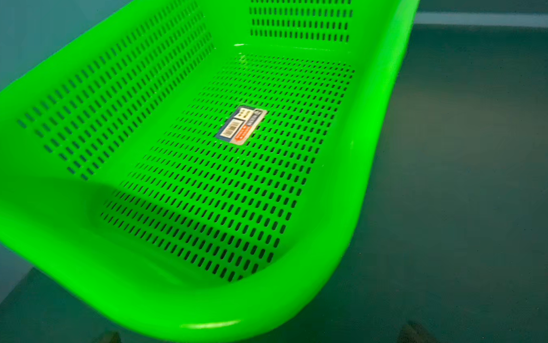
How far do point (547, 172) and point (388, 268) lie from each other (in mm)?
143

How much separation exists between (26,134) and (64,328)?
13.5 centimetres

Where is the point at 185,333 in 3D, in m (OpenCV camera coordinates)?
(-0.029, 0.049, 0.087)

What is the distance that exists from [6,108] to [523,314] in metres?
0.352

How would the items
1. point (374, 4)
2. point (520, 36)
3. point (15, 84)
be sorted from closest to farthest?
point (15, 84) < point (374, 4) < point (520, 36)

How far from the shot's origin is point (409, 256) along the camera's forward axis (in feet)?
0.615

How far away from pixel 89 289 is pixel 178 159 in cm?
17.3

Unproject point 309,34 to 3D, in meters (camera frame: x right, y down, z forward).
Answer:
(0.042, -0.156, 0.334)

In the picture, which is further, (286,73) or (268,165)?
(286,73)

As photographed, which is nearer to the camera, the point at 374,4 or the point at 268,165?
the point at 268,165

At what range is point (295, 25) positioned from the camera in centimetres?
33.4

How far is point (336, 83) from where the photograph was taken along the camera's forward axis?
0.304 m

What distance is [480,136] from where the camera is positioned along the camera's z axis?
0.241 metres

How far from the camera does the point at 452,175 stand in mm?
221

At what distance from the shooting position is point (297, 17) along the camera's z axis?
32.8cm

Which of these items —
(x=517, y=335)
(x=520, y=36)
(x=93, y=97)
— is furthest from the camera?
(x=520, y=36)

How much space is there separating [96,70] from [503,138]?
35.4 centimetres

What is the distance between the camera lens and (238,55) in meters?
0.368

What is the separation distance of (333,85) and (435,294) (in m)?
0.209

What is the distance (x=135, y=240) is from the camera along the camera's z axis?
21.4 cm

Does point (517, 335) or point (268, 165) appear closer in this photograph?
point (517, 335)

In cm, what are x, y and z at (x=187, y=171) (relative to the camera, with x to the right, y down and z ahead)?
(-8.2, 0.0, 25.1)

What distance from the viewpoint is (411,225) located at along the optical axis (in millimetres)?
200
